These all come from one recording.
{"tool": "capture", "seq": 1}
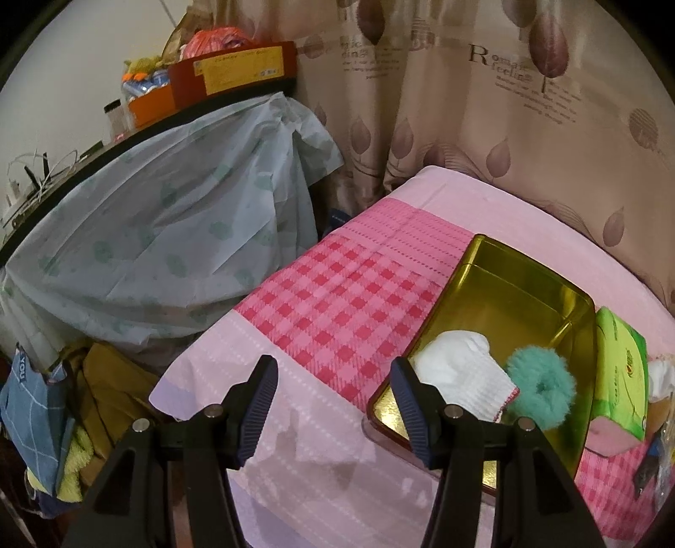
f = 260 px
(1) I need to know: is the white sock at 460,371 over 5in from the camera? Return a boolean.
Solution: true
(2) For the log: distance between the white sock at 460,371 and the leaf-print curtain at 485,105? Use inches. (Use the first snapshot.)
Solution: ~19.4in
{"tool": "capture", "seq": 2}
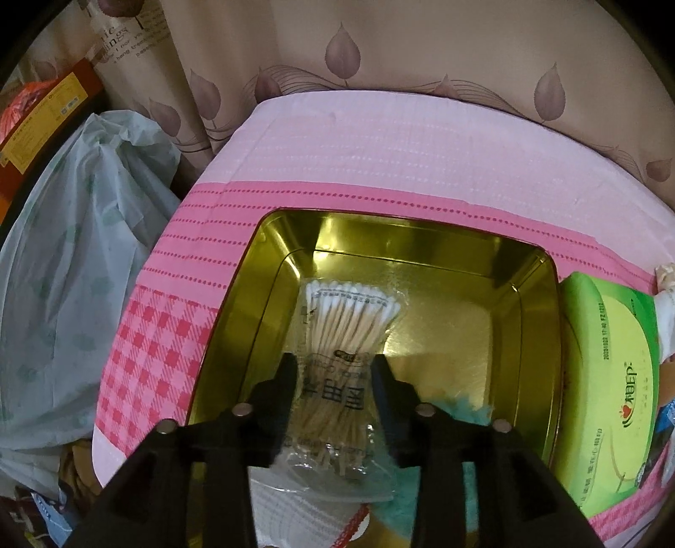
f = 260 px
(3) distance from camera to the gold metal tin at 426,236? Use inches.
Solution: ~5.3in
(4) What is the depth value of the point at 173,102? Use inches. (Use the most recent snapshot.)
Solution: ~10.8in
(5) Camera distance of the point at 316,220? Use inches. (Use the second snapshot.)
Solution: ~5.8in
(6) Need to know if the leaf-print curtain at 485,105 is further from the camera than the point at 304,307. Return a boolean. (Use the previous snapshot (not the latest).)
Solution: true
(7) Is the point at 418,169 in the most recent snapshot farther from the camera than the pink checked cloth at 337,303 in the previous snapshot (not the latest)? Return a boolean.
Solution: false
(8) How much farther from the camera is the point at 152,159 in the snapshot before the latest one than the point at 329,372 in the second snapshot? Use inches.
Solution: 11.2in
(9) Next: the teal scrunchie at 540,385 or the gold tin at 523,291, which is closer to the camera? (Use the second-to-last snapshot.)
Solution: the teal scrunchie
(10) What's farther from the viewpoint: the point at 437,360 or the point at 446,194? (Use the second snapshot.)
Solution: the point at 446,194
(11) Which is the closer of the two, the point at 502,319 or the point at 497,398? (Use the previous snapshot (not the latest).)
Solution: the point at 497,398
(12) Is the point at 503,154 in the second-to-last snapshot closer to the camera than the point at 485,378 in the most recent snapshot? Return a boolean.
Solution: false
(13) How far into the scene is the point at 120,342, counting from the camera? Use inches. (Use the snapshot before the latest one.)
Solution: ~19.0in
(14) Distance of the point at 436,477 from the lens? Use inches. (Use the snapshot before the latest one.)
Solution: ~5.7in
